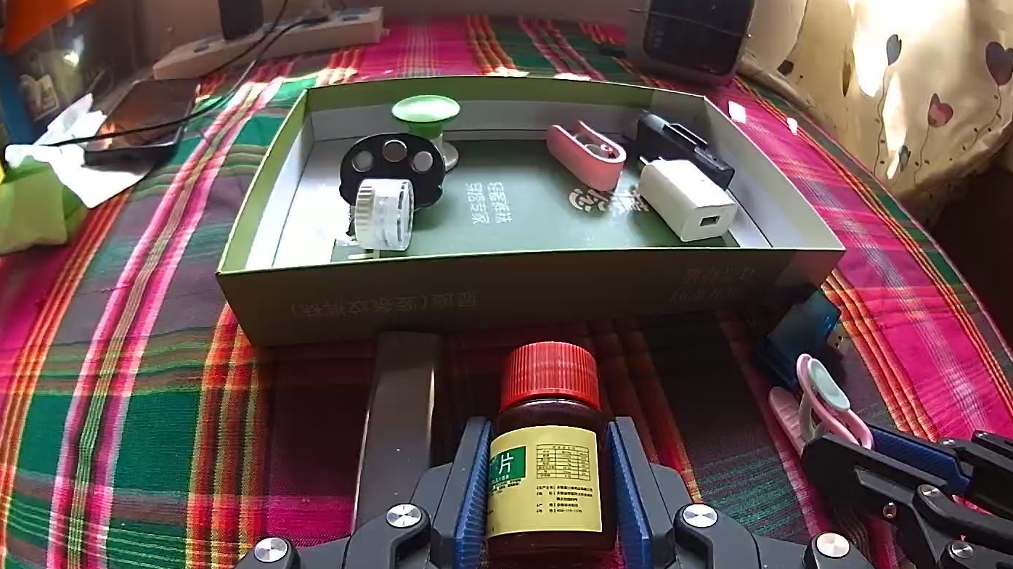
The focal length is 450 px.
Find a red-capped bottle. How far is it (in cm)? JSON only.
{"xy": [549, 479], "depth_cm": 9.5}
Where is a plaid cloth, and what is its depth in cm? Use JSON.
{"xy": [186, 475], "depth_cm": 10.1}
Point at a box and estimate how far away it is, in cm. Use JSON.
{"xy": [517, 233], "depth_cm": 18.8}
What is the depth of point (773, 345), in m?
0.16
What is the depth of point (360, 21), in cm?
33.6
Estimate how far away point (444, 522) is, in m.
0.08
